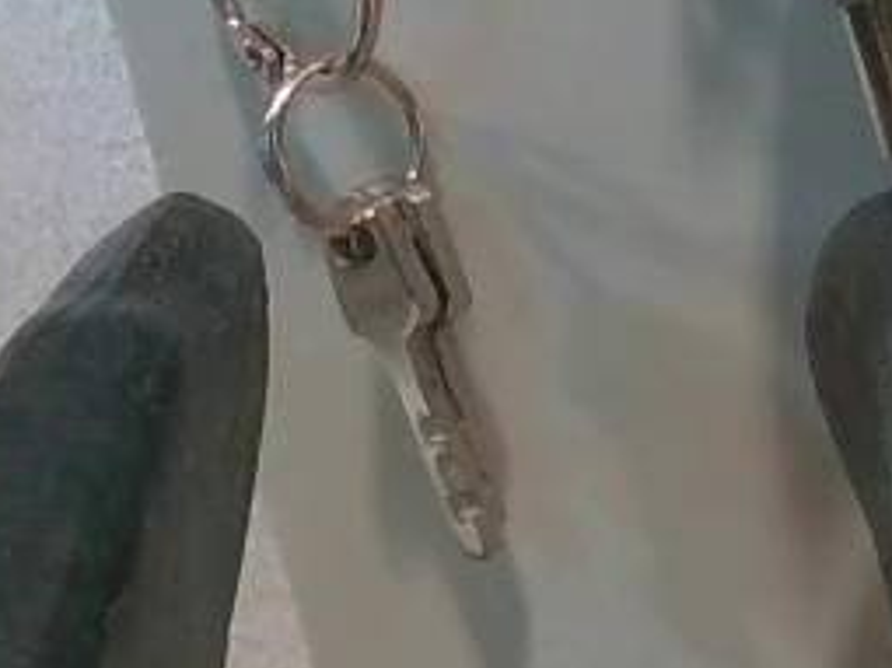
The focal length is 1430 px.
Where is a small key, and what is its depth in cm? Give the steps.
Position in the image: (393, 260)
Endpoints: (368, 192), (489, 553)
Size in pixels = √((489 − 368)² + (553 − 192)²) = 381 px
True size ≈ 4.1 cm
Distance = focal length × true size / size in pixels = 1430 × 4.1 / 381 = 15.4 cm
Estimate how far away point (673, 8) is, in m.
0.12
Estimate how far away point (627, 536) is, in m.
0.14
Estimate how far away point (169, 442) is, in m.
0.07
